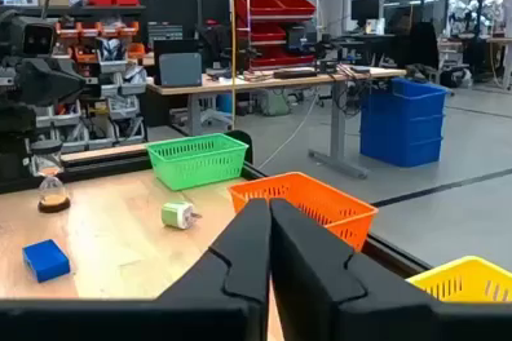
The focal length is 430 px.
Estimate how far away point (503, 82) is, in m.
5.007
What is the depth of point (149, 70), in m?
2.316
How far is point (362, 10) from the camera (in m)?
3.596
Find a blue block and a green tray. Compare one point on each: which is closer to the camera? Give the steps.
Blue block: pixel (47, 261), depth: about 45.0 cm
Green tray: pixel (195, 160), depth: about 67.8 cm
Comparison: 45.0 < 67.8
Closer to the camera: blue block
